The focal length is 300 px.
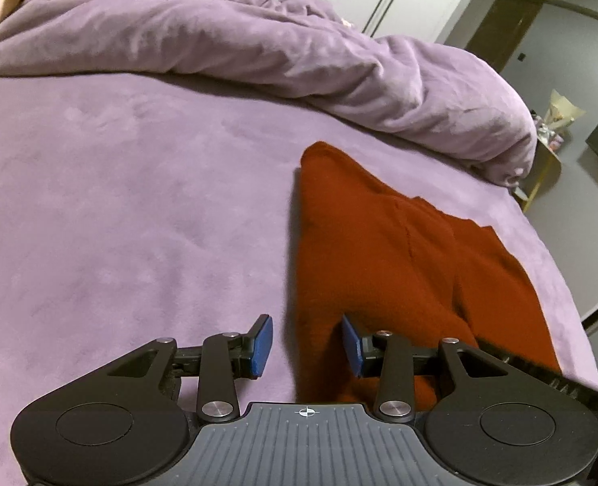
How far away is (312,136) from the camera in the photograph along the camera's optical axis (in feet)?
1.300

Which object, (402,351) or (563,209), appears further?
(563,209)

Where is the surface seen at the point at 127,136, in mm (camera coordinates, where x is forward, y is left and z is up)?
(265, 179, 112)

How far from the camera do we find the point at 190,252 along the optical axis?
206 mm

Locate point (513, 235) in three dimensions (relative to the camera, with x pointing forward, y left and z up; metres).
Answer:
(0.462, -0.400, 0.016)

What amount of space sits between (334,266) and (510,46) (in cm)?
345.9

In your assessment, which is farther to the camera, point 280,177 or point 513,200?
point 513,200

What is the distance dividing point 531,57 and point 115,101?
3.185m

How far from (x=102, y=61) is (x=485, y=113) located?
684 millimetres

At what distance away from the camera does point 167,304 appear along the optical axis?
173 millimetres

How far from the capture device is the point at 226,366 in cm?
8.0

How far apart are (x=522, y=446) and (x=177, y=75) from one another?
53.6 cm

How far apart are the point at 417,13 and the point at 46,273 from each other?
220.1cm

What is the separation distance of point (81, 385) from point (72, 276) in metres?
0.134

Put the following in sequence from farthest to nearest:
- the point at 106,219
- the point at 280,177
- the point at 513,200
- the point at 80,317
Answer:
the point at 513,200 > the point at 280,177 > the point at 106,219 > the point at 80,317

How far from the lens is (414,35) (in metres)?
1.561

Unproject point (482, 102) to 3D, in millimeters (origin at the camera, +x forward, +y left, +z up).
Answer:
(474, -361, 281)

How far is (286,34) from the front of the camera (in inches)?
15.10

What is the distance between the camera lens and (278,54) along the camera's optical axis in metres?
0.386

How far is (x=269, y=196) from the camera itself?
278mm

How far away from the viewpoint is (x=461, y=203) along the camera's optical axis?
1.463 feet

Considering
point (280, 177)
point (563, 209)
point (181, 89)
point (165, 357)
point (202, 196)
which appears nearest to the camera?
point (165, 357)

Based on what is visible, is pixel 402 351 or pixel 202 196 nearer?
pixel 402 351
